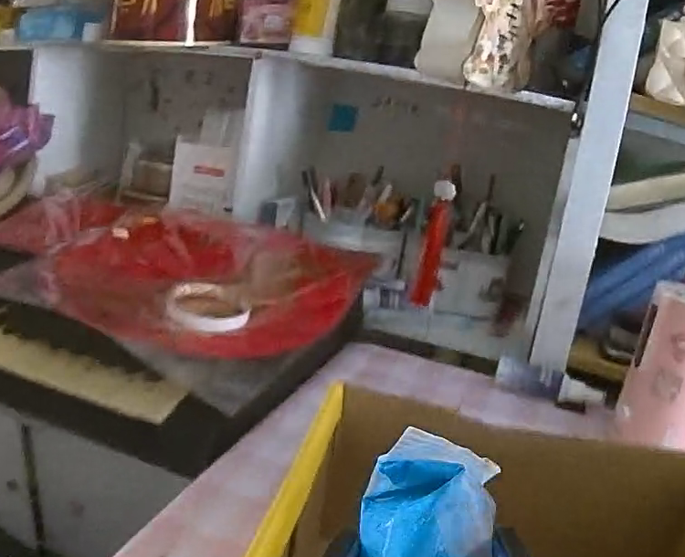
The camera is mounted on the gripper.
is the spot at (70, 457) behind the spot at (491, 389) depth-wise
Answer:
yes
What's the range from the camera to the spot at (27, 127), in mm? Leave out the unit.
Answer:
948
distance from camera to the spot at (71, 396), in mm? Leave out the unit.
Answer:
555
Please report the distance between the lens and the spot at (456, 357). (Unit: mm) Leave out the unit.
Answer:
785
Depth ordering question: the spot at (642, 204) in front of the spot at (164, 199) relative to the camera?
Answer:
yes
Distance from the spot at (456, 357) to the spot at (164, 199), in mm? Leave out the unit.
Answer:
484
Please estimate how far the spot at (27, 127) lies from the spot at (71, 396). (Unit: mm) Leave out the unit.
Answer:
572
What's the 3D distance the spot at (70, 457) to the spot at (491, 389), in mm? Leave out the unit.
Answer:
766
